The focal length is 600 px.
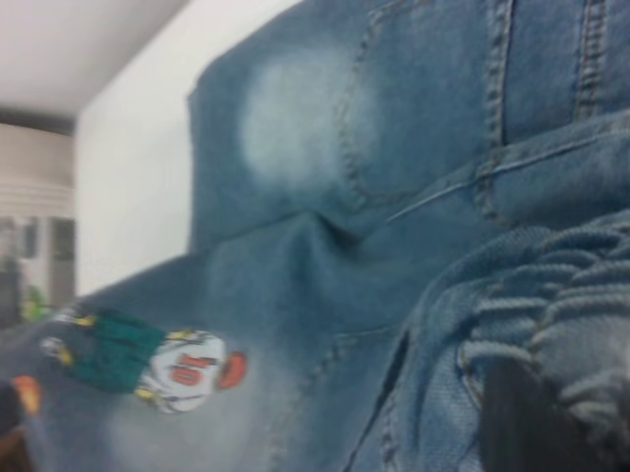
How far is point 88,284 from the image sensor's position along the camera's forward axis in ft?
2.636

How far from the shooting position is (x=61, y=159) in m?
0.973

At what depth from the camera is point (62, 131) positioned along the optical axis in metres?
0.998

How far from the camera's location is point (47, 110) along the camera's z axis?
3.058 ft

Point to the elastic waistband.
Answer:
[551, 315]

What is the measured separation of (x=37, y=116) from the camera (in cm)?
95.2

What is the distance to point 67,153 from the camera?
3.215 feet

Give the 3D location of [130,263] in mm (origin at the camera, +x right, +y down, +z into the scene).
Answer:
(-204, 23, 684)

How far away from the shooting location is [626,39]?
10.75 inches

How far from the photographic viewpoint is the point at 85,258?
81.9cm
